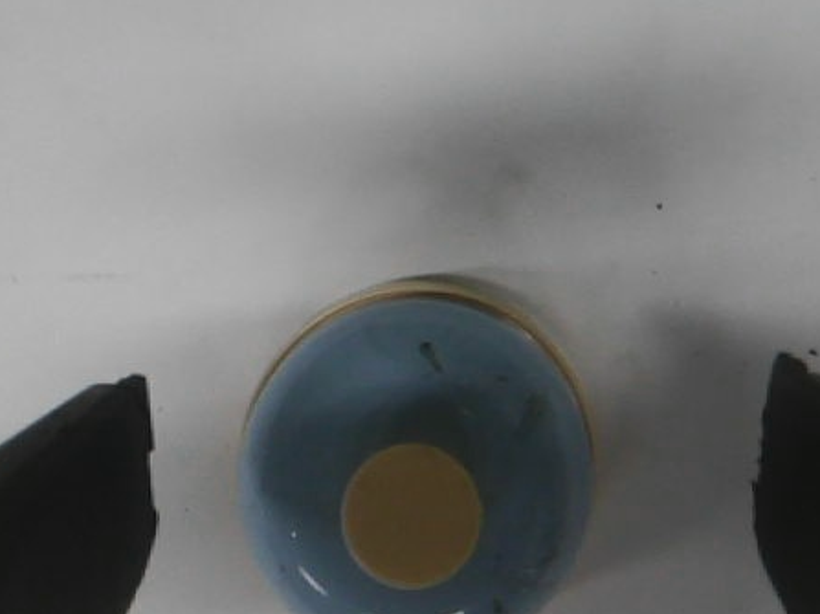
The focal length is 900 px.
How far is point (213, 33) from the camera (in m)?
0.178
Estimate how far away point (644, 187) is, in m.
0.177
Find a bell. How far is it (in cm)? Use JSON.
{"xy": [415, 495], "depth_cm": 13.3}
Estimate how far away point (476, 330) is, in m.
0.147
